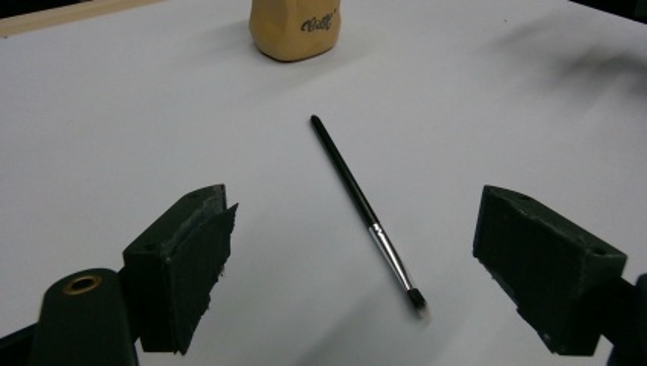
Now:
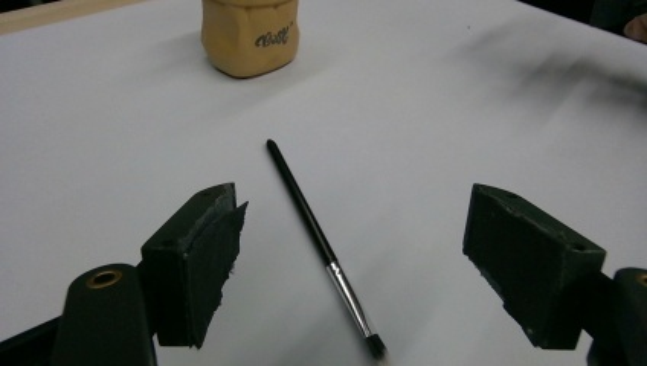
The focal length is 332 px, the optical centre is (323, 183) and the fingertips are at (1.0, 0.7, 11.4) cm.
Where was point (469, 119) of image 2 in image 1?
[503, 108]
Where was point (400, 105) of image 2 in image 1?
[437, 92]
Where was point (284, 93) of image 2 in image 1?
[326, 76]
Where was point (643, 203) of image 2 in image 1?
out of view
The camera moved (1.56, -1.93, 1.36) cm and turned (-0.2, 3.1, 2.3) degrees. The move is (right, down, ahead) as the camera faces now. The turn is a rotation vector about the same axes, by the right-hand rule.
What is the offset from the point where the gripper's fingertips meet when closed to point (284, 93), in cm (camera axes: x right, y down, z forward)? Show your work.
Same point in image 1: (326, 76)
Lens distortion: small
Corrected for the turn = (326, 76) rotated by (0.2, -3.1, -2.3) degrees = (304, 75)
Parallax in x = 304 − 284 = 20 px
Pixels from centre = 304 − 323 = -19 px
Depth = (focal length × move right − pixels from centre × move ahead) / parallax = (332 × 1.56 − (-19) × 1.36) / 20 = (517.92 − (-25.84)) / 20 = 543.76 / 20 = 27.2 cm
Right of the camera = (x − centre x) × depth / focal length = (284 − 323) × 27.2 / 332 = -3.2 cm
Down from the camera = (y − centre y) × depth / focal length = (93 − 183) × 27.2 / 332 = -7.4 cm
Offset = (right, down, depth) − fingertips = (-3.2, -7.4, 27.2) − (1.0, 0.7, 11.4) = (-4.2, -8.1, 15.8) cm
Between the fingers? no
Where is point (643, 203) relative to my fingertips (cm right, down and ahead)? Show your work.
Same point in image 1: out of view, so can't triangulate
Depth by eye ≈ 24.3 cm
Right of the camera ≈ 23.6 cm
Down from the camera ≈ 1.5 cm
Offset = (right, down, depth) − fingertips = (23.6, 1.5, 24.3) − (1.0, 0.7, 11.4) = (22.6, 0.8, 12.9) cm
Between the fingers? no
